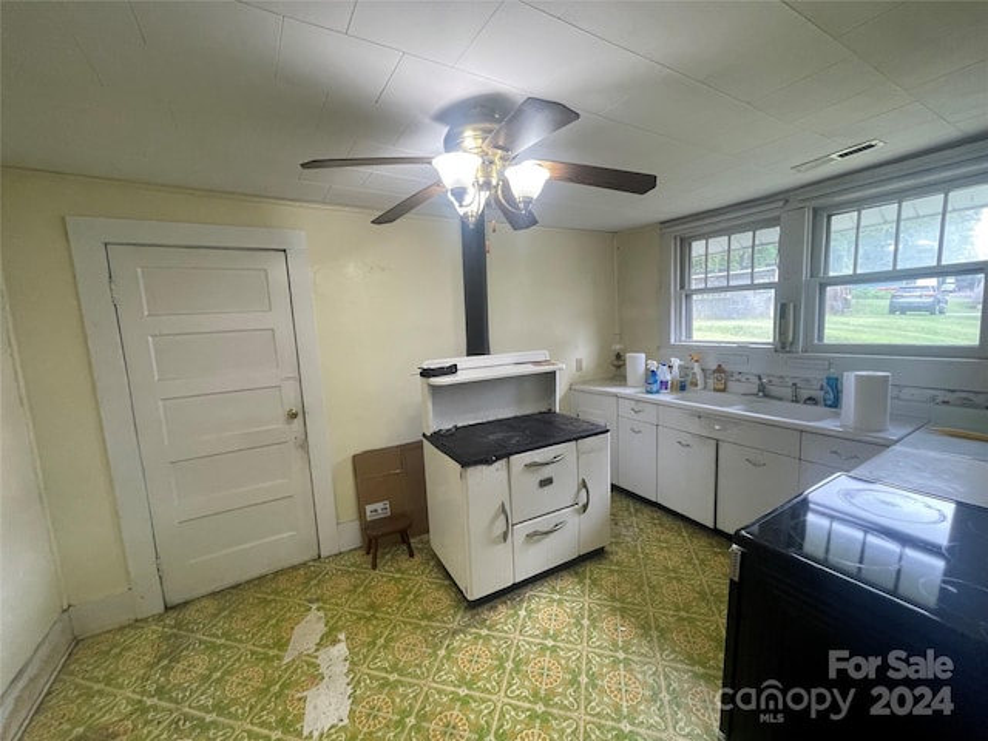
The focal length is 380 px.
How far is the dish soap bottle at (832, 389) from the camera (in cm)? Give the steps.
Endpoints: (831, 369), (831, 408)
Actual size ≈ 24.4 cm
Apparent size = 408 − 369 = 39 px
Distance = focal length × actual size / apparent size = 380 × 24.4 / 39 = 237.7 cm
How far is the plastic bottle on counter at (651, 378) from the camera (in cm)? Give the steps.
Endpoints: (652, 359), (651, 393)
Actual size ≈ 26.3 cm
Apparent size = √((652 − 651)² + (393 − 359)²) = 34 px
Distance = focal length × actual size / apparent size = 380 × 26.3 / 34 = 293.9 cm
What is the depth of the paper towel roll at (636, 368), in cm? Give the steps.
Endpoints: (635, 352), (635, 387)
Actual size ≈ 29.5 cm
Apparent size = 387 − 352 = 35 px
Distance = focal length × actual size / apparent size = 380 × 29.5 / 35 = 320.3 cm
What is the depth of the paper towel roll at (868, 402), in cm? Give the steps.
Endpoints: (865, 371), (865, 432)
Actual size ≈ 30.6 cm
Apparent size = 432 − 371 = 61 px
Distance = focal length × actual size / apparent size = 380 × 30.6 / 61 = 190.6 cm
